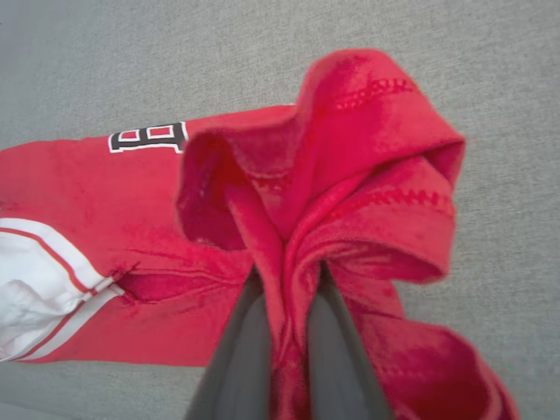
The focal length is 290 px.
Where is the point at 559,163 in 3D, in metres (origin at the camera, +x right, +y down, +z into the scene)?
(0.131, -0.022, 0.130)

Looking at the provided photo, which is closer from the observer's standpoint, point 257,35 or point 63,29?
point 257,35

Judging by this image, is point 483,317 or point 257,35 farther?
point 257,35

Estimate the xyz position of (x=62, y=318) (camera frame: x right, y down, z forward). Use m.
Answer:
(-0.148, 0.074, 0.190)

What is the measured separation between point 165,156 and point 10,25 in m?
0.385

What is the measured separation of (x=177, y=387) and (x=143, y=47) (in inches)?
10.16

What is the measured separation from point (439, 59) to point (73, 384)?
338 mm

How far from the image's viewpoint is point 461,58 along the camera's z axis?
0.151 m

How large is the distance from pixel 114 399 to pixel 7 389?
0.140 meters

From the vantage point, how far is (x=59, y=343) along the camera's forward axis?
200 millimetres

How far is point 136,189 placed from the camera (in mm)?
186

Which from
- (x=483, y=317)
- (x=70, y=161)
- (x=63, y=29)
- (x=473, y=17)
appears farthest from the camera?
(x=63, y=29)

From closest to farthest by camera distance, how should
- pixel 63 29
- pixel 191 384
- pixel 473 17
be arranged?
pixel 473 17 → pixel 191 384 → pixel 63 29

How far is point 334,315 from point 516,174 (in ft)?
0.418

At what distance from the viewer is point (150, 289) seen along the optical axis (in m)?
0.185

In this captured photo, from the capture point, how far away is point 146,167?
7.31 inches

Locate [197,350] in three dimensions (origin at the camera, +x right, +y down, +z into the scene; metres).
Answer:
(-0.049, 0.084, 0.170)

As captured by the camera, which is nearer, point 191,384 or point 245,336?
point 245,336

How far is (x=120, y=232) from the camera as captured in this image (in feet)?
0.611

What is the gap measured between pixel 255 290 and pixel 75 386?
0.238 metres

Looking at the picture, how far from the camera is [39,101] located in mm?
268

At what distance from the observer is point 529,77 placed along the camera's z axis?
13.9 cm

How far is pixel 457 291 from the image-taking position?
0.137 m
